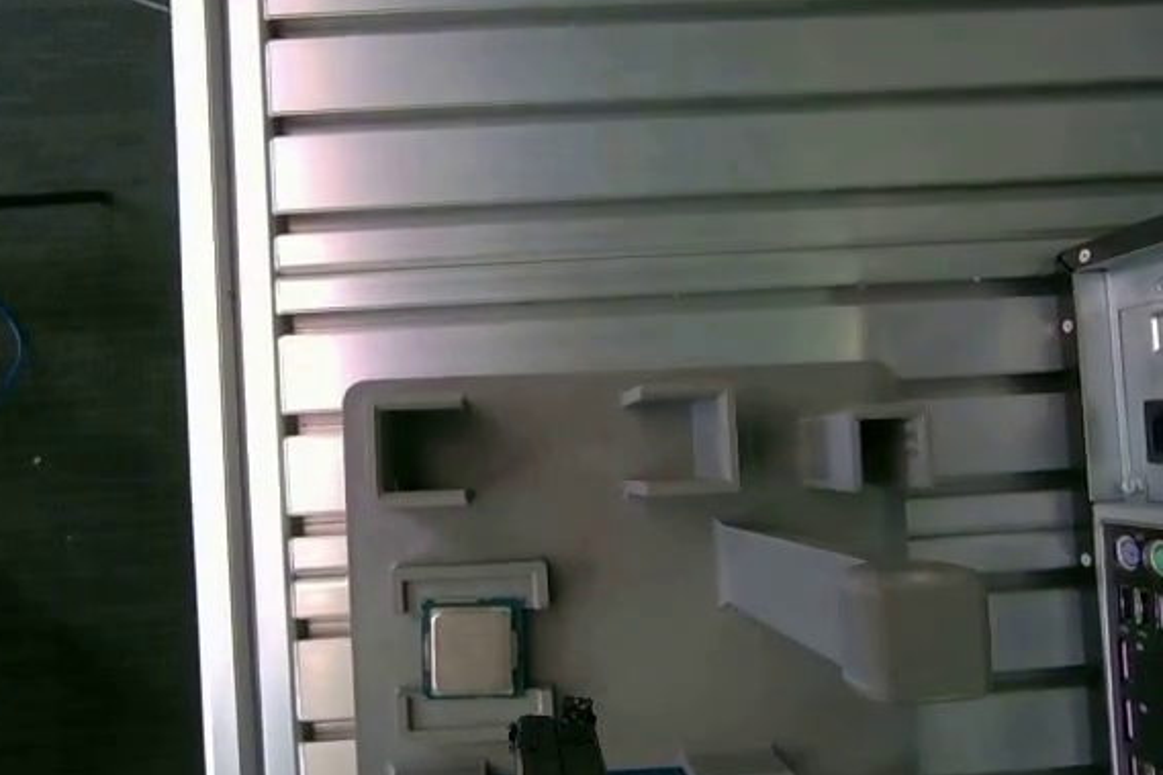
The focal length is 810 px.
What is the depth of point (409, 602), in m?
0.303
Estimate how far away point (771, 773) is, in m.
0.291
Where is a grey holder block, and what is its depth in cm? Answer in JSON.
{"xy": [902, 626], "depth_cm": 17.5}
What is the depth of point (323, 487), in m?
0.320
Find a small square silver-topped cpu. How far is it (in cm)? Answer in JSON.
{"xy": [471, 657], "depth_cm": 29.8}
